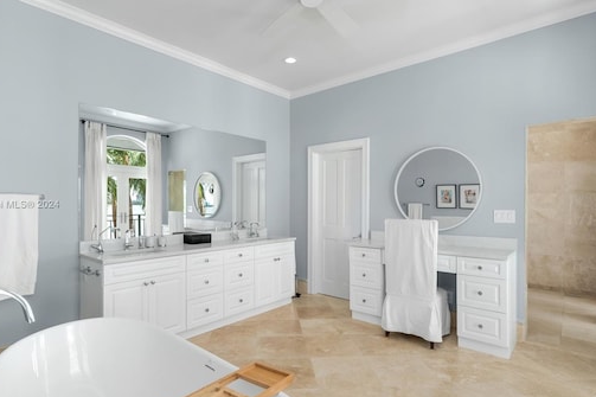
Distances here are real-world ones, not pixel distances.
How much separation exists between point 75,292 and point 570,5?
15.9 ft

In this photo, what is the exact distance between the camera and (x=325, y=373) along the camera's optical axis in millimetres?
2516

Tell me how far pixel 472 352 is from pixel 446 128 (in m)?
2.19

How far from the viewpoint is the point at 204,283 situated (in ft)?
10.6

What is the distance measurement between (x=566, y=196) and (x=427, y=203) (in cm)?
240

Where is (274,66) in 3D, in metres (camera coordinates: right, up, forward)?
(-0.30, 1.60, 4.05)

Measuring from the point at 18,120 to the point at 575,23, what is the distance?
15.2 feet

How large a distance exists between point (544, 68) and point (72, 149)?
4224mm

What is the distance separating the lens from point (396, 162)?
3949mm

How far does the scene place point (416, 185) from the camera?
12.4ft

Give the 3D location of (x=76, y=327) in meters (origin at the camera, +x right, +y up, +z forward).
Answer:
(-1.38, -0.80, 2.00)

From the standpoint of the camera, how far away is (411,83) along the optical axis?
3851mm

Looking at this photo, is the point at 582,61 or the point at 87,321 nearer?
the point at 87,321

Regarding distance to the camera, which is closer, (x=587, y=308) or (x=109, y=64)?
(x=109, y=64)

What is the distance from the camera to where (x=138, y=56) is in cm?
324

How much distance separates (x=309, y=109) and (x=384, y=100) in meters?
1.13

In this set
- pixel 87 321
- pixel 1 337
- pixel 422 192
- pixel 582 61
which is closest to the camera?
pixel 87 321

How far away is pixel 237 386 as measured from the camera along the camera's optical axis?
1.53 metres

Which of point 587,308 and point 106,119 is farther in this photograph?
point 587,308

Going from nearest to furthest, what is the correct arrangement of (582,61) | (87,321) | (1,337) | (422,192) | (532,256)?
(87,321)
(1,337)
(582,61)
(422,192)
(532,256)

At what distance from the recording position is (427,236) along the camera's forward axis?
3055 mm

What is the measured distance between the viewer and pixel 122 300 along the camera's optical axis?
2.61 meters

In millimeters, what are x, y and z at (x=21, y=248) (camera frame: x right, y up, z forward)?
(-2116, -381, 2456)
